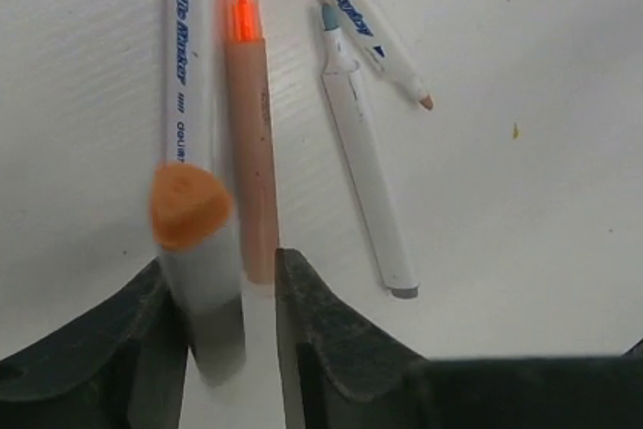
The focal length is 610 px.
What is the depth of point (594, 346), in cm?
32.0
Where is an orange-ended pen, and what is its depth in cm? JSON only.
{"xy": [245, 42], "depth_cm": 16.7}
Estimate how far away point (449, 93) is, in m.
0.219
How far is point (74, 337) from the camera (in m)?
0.088
